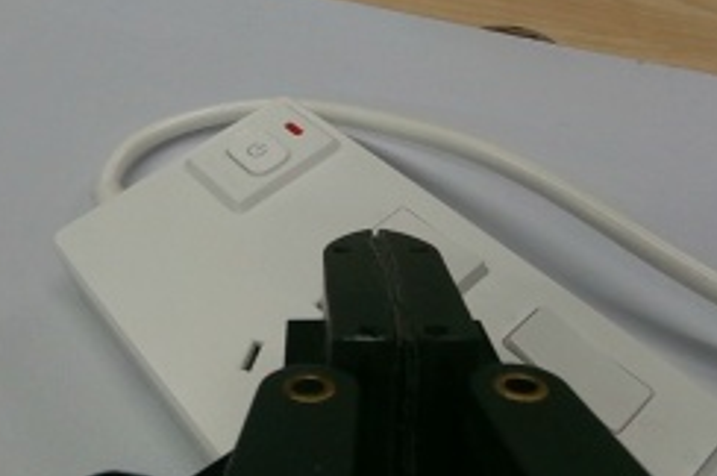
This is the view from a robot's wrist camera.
### If y grows downward from the top of the photo, does the white power strip have a smaller y than the square power button at (x=277, y=142)?
(a) yes
(b) no
(b)

### To drag the white power strip toward the centre of the photo, which way should it be pulled, left or right?
(a) right
(b) left
(a)

### Which half of the frame is the better place to drop a tool that must not touch the white power strip, left or right?
(a) left
(b) right
(b)

